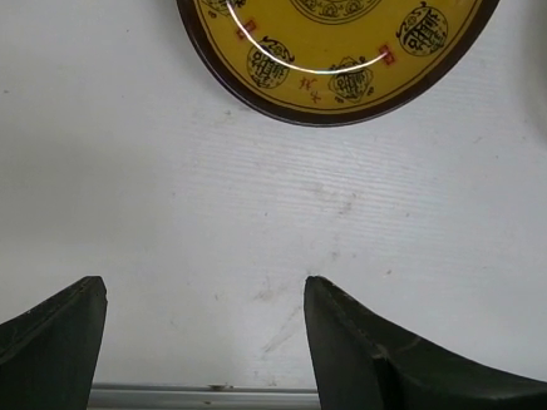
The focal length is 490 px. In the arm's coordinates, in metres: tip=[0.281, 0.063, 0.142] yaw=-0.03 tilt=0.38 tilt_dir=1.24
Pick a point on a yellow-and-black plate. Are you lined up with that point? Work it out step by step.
Yellow-and-black plate: at (326, 24)
Where the gripper would land: (181, 141)
Offset right in the picture ~ 0.070 m
Offset up in the picture ~ 0.058 m
Picture right, in the arm's axes = (cos(yaw), sin(yaw)) = (cos(-0.03), sin(-0.03)) = (1.000, -0.030)
Picture up, in the arm's axes = (-sin(yaw), cos(yaw)) = (0.030, 1.000)
Move = offset right * picture right + offset up * picture up = 0.070 * (1.000, -0.030) + 0.058 * (0.030, 1.000) = (0.072, 0.056) m
New position = tip + move = (0.281, 0.063) + (0.072, 0.056) = (0.353, 0.119) m
Length of the move = sqrt(0.072**2 + 0.056**2) = 0.091 m
Lined up (within 0.02 m)? 0.091 >= 0.02, so no
